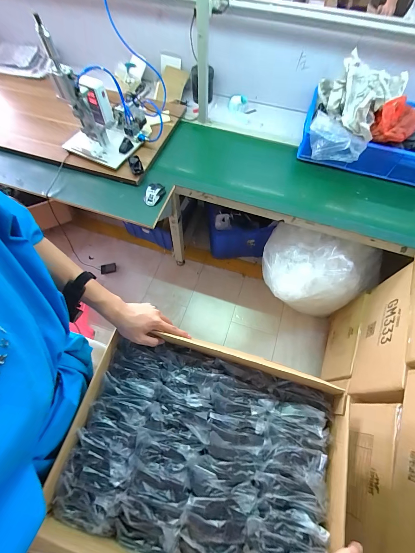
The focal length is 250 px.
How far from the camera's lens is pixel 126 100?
114.8cm

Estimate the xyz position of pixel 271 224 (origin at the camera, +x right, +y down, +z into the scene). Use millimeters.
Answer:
(376, -311, 1504)

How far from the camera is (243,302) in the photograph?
169.5cm

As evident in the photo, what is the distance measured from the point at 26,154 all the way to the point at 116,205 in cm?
53.0

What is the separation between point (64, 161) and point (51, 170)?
0.094m

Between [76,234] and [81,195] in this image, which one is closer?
[81,195]

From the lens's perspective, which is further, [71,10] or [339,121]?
[71,10]

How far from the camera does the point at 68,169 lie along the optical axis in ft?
3.881

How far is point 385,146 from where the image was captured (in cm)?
105.1

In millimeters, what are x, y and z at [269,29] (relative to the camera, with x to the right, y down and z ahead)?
(280, -1122, 1153)

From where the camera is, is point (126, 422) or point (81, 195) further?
point (81, 195)

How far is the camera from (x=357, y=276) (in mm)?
1196

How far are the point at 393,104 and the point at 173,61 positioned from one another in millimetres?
1087

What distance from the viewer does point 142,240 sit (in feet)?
6.205

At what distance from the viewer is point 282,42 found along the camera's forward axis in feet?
3.818

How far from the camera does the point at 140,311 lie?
562mm

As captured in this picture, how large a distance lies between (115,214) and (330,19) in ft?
4.045

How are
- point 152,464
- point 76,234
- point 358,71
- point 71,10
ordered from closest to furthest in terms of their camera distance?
point 152,464
point 358,71
point 71,10
point 76,234

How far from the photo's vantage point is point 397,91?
1.088 meters

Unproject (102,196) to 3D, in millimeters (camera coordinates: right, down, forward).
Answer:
(-462, -353, 1120)

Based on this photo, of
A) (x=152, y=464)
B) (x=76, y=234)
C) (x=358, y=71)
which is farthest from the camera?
(x=76, y=234)

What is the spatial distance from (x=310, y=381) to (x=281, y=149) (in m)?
1.152

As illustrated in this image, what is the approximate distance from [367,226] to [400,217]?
0.194 metres
